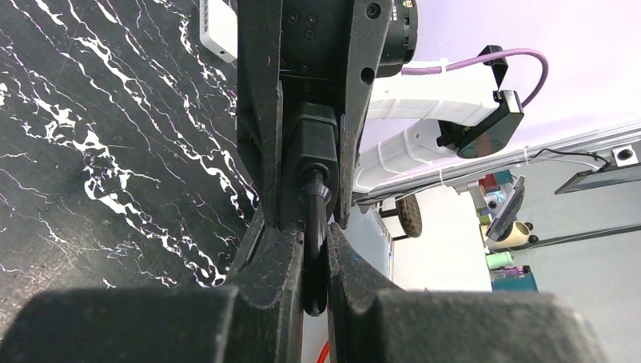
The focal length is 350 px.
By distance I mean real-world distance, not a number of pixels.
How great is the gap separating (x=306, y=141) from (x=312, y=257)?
0.060 metres

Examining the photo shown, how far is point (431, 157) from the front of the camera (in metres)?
0.511

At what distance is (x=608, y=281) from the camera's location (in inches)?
93.59

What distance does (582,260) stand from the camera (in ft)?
8.296

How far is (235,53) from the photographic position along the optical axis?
0.608 metres

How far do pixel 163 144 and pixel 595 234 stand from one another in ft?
10.389

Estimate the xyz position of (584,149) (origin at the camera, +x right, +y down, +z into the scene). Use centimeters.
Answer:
(61.7, -7.4, 79.7)

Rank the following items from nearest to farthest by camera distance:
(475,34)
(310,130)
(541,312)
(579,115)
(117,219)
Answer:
(541,312) → (310,130) → (117,219) → (475,34) → (579,115)

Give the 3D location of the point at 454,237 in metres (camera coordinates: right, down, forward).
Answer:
(1.034, 0.435, 2.655)

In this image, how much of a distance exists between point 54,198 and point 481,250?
2.718m

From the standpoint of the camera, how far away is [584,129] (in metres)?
0.800

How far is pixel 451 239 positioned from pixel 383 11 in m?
2.716

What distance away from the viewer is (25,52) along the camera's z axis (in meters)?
0.329

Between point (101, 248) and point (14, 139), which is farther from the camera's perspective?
point (101, 248)

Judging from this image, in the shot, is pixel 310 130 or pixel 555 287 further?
pixel 555 287

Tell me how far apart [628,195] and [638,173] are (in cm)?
259.7

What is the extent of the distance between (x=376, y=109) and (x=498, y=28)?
0.507 m

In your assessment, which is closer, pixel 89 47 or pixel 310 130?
pixel 310 130

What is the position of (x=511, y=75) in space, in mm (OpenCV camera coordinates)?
(420, -232, 753)

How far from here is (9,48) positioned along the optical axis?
31.9 centimetres

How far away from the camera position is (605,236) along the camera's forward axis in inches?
100.87

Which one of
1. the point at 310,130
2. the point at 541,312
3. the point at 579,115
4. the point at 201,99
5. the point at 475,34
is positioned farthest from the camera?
the point at 579,115

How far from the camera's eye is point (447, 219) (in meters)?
2.755
